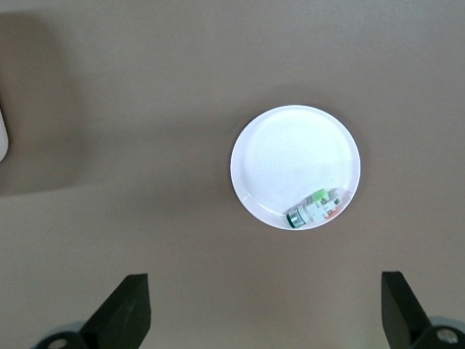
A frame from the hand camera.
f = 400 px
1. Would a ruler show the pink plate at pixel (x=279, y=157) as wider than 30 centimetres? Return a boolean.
False
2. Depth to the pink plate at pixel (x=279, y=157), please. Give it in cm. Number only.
57.0
